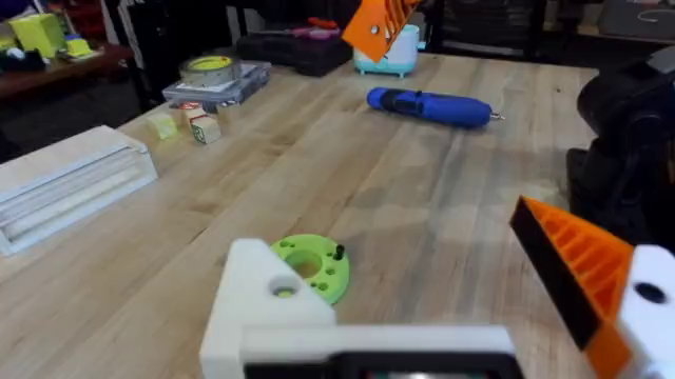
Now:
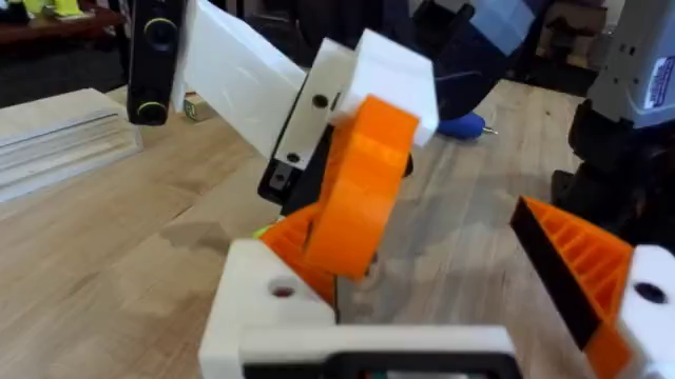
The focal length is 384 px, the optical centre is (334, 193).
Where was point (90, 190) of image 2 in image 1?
[111, 223]
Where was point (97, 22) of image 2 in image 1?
[108, 59]
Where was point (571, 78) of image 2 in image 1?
[583, 49]
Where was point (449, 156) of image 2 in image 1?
[458, 147]
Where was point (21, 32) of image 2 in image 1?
[39, 77]
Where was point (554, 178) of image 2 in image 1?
[568, 157]
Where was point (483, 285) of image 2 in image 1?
[502, 276]
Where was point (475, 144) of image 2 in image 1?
[483, 132]
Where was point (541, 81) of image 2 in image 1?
[552, 58]
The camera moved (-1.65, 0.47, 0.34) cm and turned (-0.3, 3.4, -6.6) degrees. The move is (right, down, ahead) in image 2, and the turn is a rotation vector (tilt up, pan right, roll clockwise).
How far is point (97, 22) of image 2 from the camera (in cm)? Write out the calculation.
Same point in image 1: (108, 59)
Lens distortion: small
With the camera's turn undone = (108, 59) rotated by (0.3, -3.4, 6.6) degrees = (94, 24)
Parallax in x = 94 − 97 = -3 px, too small to triangulate
Estimated depth ≈ 131.4 cm
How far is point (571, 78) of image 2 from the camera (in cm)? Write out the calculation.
Same point in image 1: (583, 49)
Lens distortion: small
With the camera's turn undone = (583, 49) rotated by (0.3, -3.4, 6.6) degrees = (566, 79)
Parallax in x = 566 − 571 = -5 px, too small to triangulate
Estimated depth ≈ 160.6 cm
